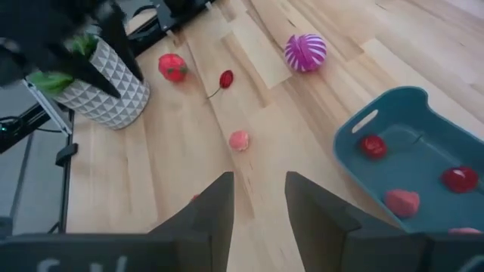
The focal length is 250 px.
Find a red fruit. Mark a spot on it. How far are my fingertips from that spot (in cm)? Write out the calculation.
Where the fingertips would meet: pixel (264, 179), depth ≈ 10.9 cm
Red fruit: pixel (459, 177), depth ≈ 21.8 cm
Ahead = object depth - fingertip depth = 21.8 - 10.9 = 10.9 cm
Right of the fingertips ≈ 18.7 cm
Down from the fingertips ≈ 1.8 cm
Straight-line distance = √(ahead² + right² + down²) = √(10.9² + 18.7² + 1.8²) = 21.7 cm
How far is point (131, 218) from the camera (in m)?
0.381
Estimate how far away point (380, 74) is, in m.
0.313
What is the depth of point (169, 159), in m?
0.400
